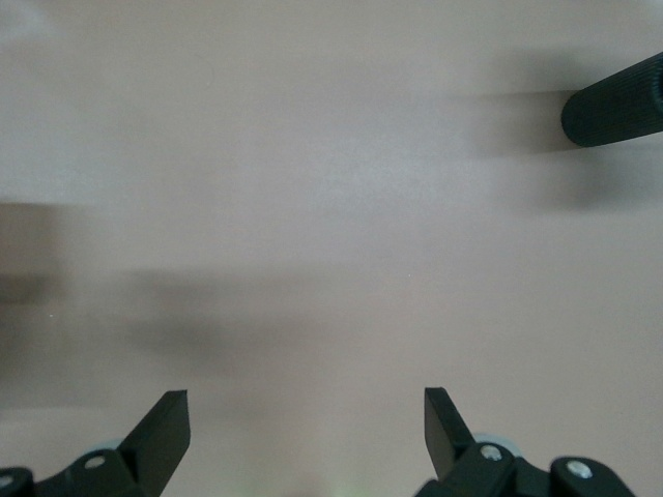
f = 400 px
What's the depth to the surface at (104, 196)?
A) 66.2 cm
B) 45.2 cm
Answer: A) 66.2 cm
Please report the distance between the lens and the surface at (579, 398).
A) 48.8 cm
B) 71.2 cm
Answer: B) 71.2 cm
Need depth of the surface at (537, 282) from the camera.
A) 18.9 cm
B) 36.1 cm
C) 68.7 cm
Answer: C) 68.7 cm
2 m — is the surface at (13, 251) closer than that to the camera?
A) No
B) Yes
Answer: B) Yes
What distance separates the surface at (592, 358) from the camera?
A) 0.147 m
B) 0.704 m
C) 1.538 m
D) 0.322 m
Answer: B) 0.704 m
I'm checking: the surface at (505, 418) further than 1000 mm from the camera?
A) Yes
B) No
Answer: B) No
